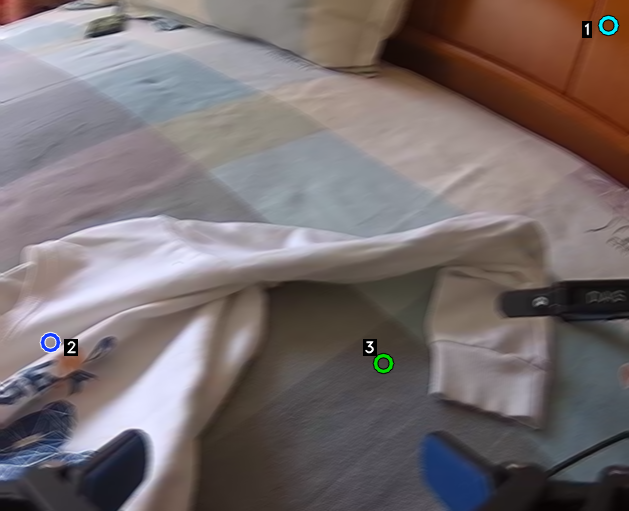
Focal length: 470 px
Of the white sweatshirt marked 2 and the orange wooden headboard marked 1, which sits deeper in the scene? the orange wooden headboard
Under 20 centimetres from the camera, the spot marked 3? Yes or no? no
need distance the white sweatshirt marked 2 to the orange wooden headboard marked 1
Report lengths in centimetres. 77.5 centimetres
